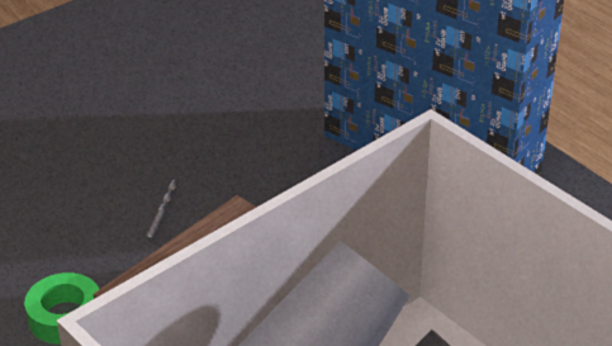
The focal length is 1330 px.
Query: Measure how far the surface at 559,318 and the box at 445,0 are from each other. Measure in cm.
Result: Around 25.9 centimeters.
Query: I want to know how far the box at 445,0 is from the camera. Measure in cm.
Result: Around 99.3 centimeters.
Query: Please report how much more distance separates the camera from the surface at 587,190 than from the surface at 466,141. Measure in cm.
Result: Around 22.3 centimeters.
